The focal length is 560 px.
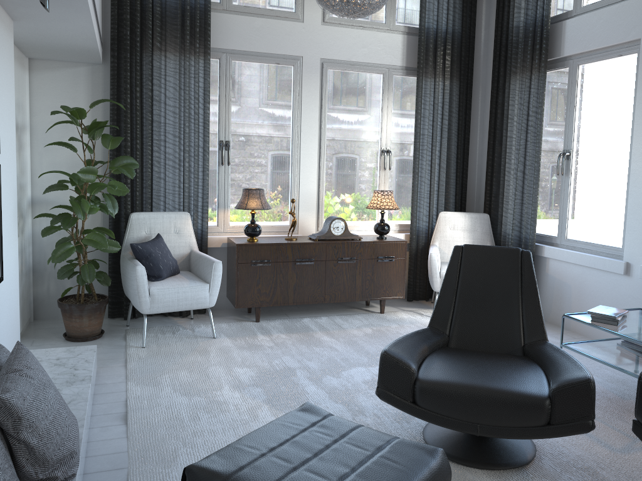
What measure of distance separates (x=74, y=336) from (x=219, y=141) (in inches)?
69.8

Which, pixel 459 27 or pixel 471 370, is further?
pixel 459 27

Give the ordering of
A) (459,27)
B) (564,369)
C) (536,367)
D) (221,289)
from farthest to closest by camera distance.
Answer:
1. (459,27)
2. (221,289)
3. (536,367)
4. (564,369)

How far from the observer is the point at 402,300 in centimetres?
502

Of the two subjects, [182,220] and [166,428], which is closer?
[166,428]

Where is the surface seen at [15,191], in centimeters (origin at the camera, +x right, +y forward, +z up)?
(-159, 290, 14)

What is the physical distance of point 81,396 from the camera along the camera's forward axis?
244 cm

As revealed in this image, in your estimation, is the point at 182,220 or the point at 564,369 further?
the point at 182,220

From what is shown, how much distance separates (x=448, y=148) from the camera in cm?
497

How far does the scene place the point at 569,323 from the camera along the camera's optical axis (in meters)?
4.22

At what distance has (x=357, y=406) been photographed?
276cm

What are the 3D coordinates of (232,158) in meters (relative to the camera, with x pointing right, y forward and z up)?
(-0.71, 4.49, 0.49)

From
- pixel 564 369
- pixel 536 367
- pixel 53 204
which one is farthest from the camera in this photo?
pixel 53 204

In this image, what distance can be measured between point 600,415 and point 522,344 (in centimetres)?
61

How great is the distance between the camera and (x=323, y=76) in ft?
15.2

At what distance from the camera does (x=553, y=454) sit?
2.35 m

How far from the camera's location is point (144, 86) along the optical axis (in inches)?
162

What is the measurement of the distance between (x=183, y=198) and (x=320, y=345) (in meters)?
1.51

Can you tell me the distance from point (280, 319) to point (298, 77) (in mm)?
1960

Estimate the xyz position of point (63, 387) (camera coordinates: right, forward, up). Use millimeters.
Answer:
(-1175, 2531, -771)

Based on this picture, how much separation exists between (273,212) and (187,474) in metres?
3.23

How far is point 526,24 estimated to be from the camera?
177 inches

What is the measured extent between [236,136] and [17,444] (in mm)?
3121
